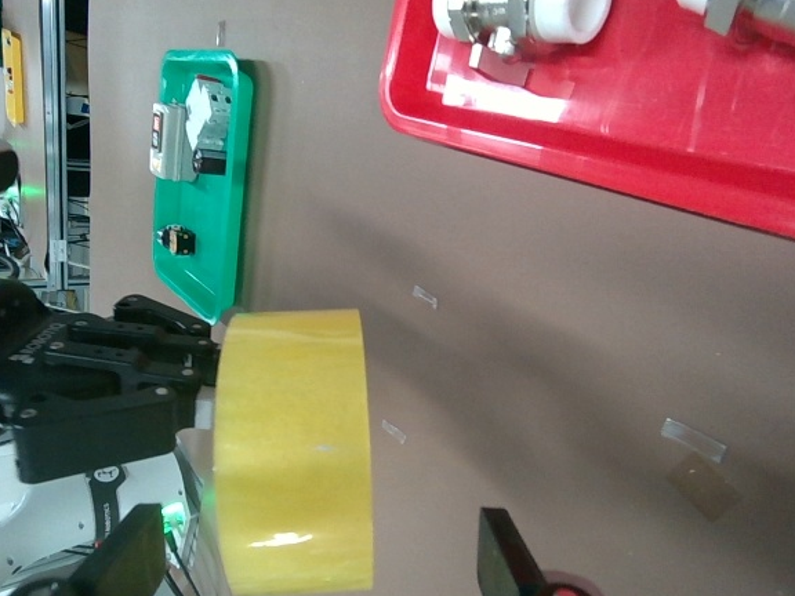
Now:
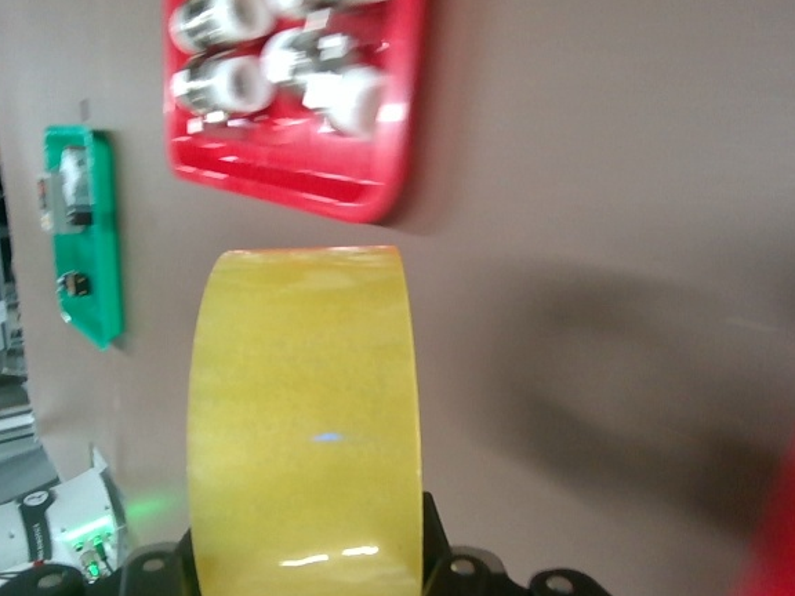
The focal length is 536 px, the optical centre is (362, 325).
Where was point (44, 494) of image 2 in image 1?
[116, 470]
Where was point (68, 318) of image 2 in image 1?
[162, 276]
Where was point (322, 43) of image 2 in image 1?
out of view
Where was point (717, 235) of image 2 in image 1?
out of view
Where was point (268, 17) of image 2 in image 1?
out of view
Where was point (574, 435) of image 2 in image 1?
out of view
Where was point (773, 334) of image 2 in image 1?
out of view
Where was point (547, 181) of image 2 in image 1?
out of view
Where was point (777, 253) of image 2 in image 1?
out of view
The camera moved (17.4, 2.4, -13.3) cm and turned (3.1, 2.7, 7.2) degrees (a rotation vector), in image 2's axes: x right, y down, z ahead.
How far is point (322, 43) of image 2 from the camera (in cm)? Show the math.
Same point in image 1: out of view, so can't triangulate
Depth ≈ 33.8 cm
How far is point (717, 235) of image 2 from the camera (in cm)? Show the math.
Same point in image 1: out of view, so can't triangulate
Depth ≈ 22.6 cm
